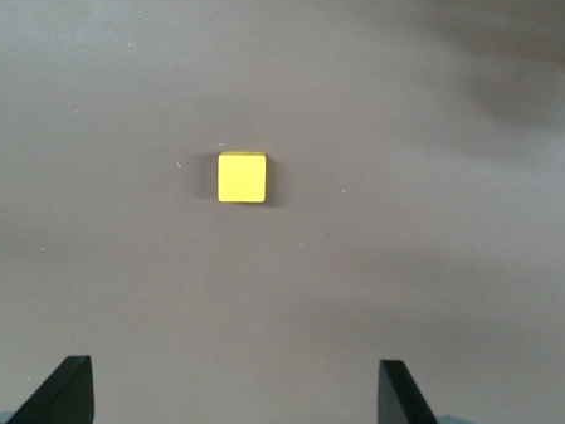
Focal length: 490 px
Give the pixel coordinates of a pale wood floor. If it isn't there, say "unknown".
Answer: unknown
